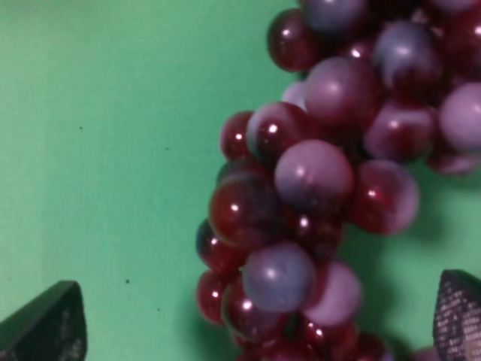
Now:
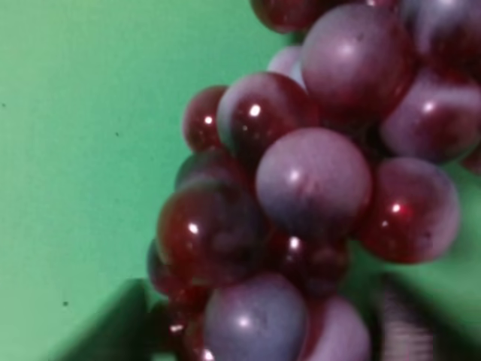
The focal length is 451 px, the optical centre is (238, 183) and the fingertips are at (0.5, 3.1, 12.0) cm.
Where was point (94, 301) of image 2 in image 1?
[149, 278]
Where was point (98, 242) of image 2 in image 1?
[152, 232]
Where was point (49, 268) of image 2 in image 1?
[114, 253]
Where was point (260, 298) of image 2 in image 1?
[281, 255]
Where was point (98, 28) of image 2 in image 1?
[152, 69]
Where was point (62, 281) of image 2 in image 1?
[125, 263]
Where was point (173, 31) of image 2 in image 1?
[209, 71]
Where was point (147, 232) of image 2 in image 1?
[190, 224]
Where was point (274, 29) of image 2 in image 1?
[286, 70]
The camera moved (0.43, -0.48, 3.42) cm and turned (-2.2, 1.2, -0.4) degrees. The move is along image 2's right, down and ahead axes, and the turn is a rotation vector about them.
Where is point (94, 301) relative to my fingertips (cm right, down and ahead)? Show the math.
Match in image 1: (149, 278)
Lens distortion: small
Without the rotation = (149, 278) rotated by (2.2, -1.2, 0.4) degrees = (139, 260)
Disparity in x = 139 - 94 = 45 px
Pixels from centre = 139 - 238 = -99 px
Depth = (focal length * move right - pixels from centre * move ahead) / disparity = (451 * 0.43 - (-99) * 3.42) / 45 = (193.93 - (-338.58)) / 45 = 532.51 / 45 = 11.8 cm
Right of the camera = (x - centre x) * depth / focal length = (94 - 238) * 11.8 / 451 = -3.8 cm
Down from the camera = (y - centre y) * depth / focal length = (301 - 183) * 11.8 / 451 = 3.1 cm
Offset = (right, down, depth) - fingertips = (-3.8, 3.1, 11.8) - (0.5, 3.1, 12.0) = (-4.3, 0.0, -0.2) cm
If I closed now, would that point be between the fingertips? maybe
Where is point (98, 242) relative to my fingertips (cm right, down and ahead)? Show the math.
Match in image 1: (152, 232)
Lens distortion: small
Without the rotation = (152, 232) rotated by (2.2, -1.2, 0.4) degrees = (142, 214)
Disparity in x = 142 - 98 = 44 px
Pixels from centre = 142 - 238 = -96 px
Depth = (focal length * move right - pixels from centre * move ahead) / disparity = (451 * 0.43 - (-96) * 3.42) / 44 = (193.93 - (-328.32)) / 44 = 522.25 / 44 = 11.9 cm
Right of the camera = (x - centre x) * depth / focal length = (98 - 238) * 11.9 / 451 = -3.7 cm
Down from the camera = (y - centre y) * depth / focal length = (242 - 183) * 11.9 / 451 = 1.6 cm
Offset = (right, down, depth) - fingertips = (-3.7, 1.6, 11.9) - (0.5, 3.1, 12.0) = (-4.2, -1.5, -0.1) cm
If I closed now, would that point be between the fingertips? maybe
